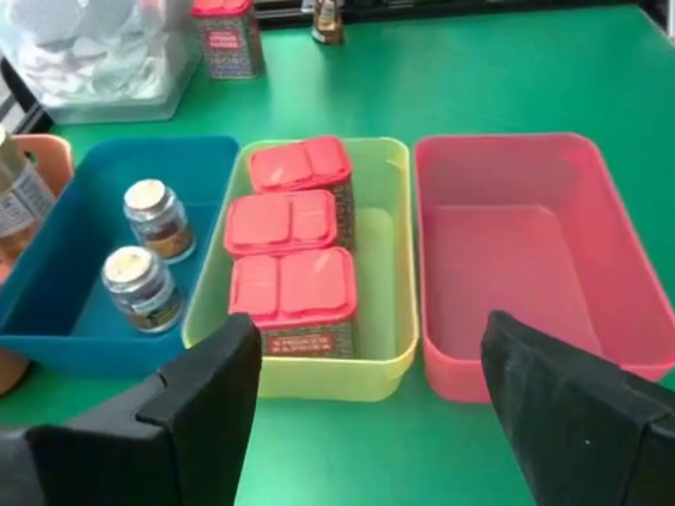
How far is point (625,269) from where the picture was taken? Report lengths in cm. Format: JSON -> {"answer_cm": 27.2}
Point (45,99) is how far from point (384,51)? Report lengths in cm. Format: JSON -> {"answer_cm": 39.7}
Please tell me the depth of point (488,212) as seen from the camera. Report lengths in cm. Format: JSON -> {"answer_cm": 38.1}
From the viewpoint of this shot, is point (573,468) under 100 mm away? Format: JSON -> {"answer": true}
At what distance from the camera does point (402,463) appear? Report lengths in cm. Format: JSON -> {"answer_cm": 26.0}
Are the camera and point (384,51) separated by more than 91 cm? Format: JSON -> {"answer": false}
